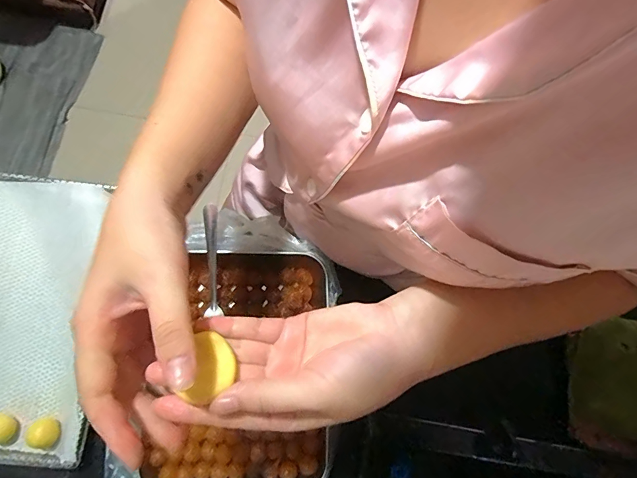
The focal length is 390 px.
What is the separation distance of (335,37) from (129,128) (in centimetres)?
159.1

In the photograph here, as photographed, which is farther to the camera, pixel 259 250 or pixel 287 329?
pixel 259 250

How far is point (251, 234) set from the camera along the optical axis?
47.1cm

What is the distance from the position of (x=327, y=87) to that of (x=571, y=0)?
0.369 feet

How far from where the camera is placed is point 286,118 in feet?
0.743

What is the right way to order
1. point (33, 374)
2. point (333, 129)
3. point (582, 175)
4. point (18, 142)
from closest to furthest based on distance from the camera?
point (582, 175) → point (333, 129) → point (33, 374) → point (18, 142)

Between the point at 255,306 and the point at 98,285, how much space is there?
266mm

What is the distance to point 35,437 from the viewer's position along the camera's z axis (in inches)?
15.99

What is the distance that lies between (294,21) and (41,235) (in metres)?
0.431

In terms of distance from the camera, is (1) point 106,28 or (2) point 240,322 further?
(1) point 106,28

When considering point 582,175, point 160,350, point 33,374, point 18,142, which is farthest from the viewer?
point 18,142

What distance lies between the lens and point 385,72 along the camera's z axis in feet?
0.612

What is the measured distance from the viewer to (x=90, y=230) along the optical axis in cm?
46.2

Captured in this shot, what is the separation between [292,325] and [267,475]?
0.821 ft

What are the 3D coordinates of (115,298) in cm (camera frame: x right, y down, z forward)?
(-11.1, 3.3, 21.4)

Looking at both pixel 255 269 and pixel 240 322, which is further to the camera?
pixel 255 269

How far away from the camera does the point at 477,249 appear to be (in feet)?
0.659

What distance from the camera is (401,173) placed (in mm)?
222

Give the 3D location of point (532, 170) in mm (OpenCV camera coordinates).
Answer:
(95, -30, 173)

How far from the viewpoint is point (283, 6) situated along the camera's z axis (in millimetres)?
194

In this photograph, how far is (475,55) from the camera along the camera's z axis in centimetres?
16.6

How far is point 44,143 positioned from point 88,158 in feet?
0.446

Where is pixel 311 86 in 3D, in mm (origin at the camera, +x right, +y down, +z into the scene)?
(-4, -83, 212)
